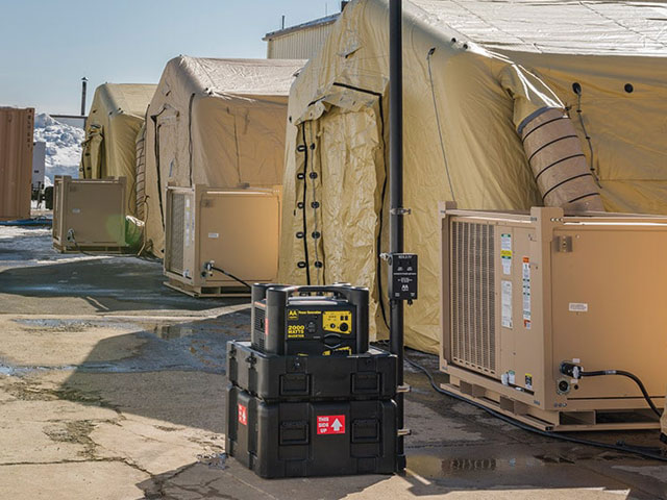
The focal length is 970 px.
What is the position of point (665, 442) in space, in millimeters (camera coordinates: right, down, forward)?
(2046, 1185, 5988)

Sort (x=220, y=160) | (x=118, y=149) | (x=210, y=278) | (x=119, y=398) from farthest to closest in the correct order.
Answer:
(x=118, y=149)
(x=220, y=160)
(x=210, y=278)
(x=119, y=398)

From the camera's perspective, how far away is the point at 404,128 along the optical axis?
1033 cm

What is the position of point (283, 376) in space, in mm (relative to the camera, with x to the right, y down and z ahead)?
(-269, 689, 5285)

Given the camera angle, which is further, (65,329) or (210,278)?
(210,278)

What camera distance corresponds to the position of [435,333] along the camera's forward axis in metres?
9.59

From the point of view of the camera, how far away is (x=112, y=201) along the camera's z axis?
2170 cm

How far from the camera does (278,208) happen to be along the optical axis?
46.7ft

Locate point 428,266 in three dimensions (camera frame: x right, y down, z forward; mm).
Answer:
(959, 162, 9773)

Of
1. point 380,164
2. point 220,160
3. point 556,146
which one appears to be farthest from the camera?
point 220,160

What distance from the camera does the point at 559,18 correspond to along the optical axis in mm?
11164

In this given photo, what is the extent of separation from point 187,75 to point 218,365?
1073cm

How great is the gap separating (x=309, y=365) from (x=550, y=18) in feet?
23.5

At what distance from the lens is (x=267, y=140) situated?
1741cm

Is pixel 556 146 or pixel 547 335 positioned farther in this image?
pixel 556 146

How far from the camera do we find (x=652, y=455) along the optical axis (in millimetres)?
5934

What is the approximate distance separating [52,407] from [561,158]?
478 centimetres

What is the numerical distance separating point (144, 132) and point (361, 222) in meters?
12.8

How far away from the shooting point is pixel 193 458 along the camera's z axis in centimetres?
571

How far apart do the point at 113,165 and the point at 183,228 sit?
10870 millimetres

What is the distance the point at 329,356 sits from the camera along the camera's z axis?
17.5 ft

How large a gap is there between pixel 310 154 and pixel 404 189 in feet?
7.21
